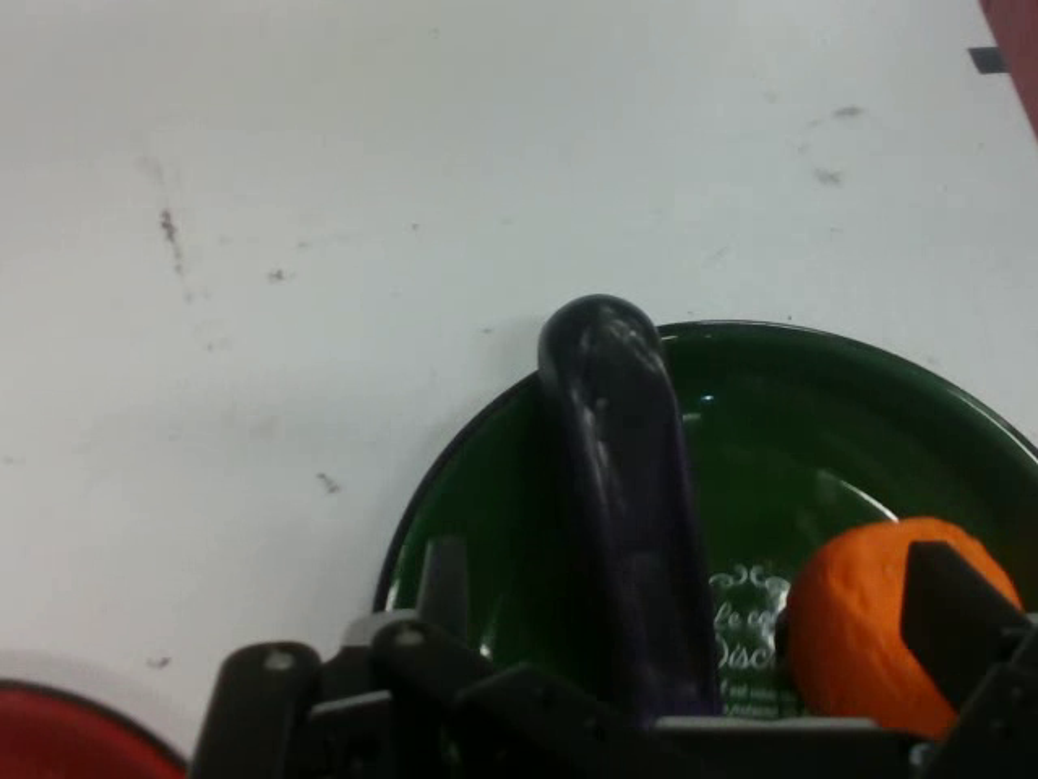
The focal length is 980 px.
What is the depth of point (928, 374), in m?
0.33
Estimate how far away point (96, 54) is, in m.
0.49
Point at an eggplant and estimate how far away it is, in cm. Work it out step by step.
Position in the image: (625, 471)
Edges: (589, 521), (689, 493)
Span in pixels = √((689 - 589)² + (521 - 493)²) = 104 px
True span ≈ 3.1 cm
Depth = focal length · true span / span in pixels = 980 · 3.1 / 104 = 29.2 cm
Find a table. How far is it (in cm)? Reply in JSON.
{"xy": [325, 161], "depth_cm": 44.3}
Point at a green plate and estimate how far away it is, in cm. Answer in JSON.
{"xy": [487, 461], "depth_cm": 33.1}
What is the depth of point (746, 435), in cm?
34.6
